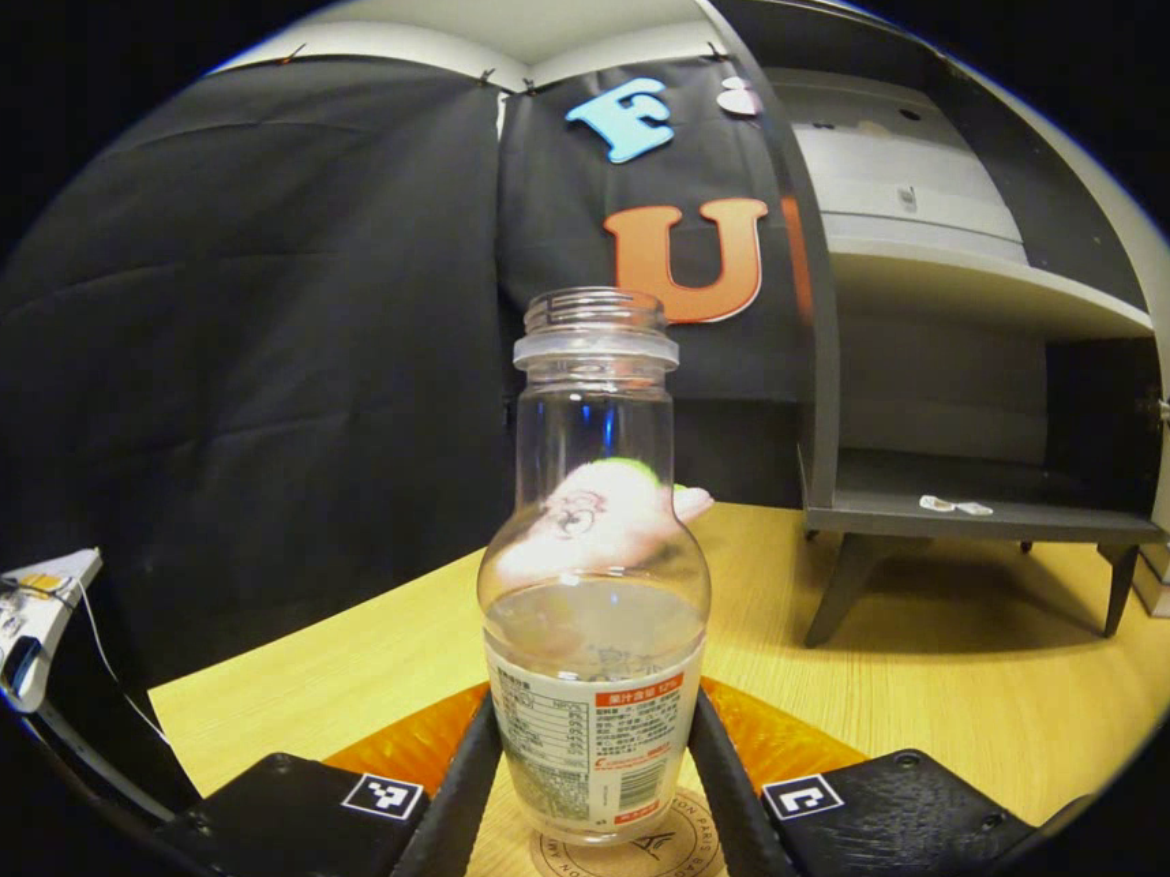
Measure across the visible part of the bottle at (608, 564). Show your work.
True size ≈ 5.6 cm
Edges: (478, 581), (701, 552)
Apparent size = √((701 - 478)² + (581 - 552)²) = 225 px
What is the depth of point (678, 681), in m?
0.10
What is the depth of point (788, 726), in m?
0.10
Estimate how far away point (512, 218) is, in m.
0.76
